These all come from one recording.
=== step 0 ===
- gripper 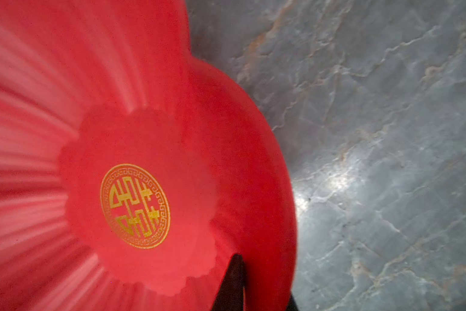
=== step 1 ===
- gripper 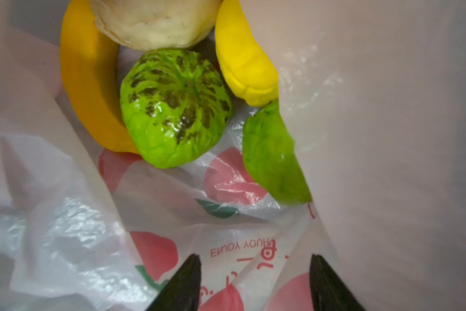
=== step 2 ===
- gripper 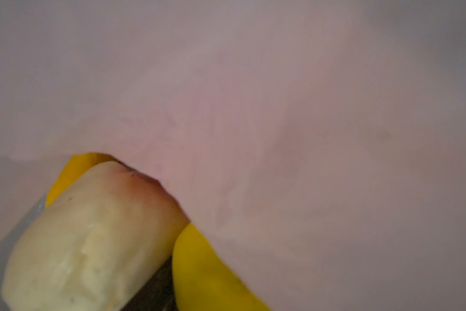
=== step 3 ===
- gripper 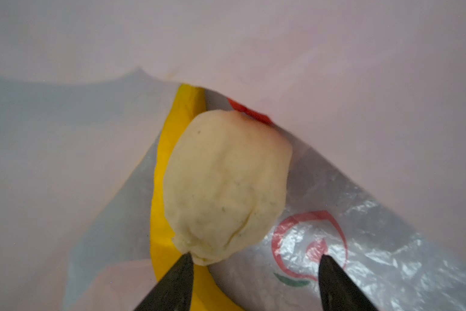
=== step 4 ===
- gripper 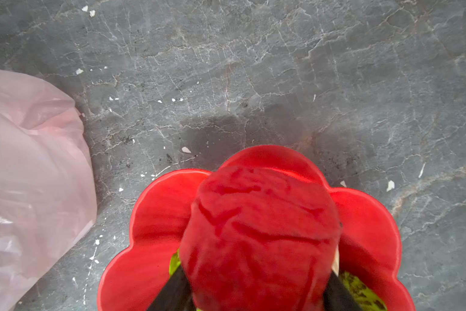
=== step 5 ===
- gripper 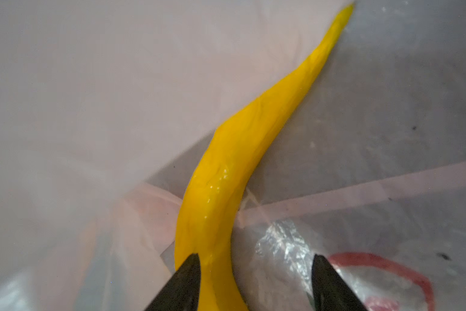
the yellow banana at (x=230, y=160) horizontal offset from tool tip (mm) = 13 left
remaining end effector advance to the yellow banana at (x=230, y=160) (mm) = 32
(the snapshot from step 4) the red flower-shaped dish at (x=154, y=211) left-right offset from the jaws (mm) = 82 left
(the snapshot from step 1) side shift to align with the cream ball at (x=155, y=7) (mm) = 57 left
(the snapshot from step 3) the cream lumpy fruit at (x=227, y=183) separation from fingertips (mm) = 38
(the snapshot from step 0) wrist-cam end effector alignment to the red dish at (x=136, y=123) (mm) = 81 left / 39 up
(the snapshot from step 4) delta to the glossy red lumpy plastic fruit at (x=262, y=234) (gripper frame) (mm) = 3 right / 30 up / 11 back
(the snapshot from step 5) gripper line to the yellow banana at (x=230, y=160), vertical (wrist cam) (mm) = 33 up
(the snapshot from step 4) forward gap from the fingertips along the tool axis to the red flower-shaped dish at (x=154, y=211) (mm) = 65
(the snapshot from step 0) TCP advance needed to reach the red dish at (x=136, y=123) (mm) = 70
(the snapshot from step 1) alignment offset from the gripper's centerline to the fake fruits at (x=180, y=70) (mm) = 46 left / 71 up
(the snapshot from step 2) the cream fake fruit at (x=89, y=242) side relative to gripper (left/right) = left
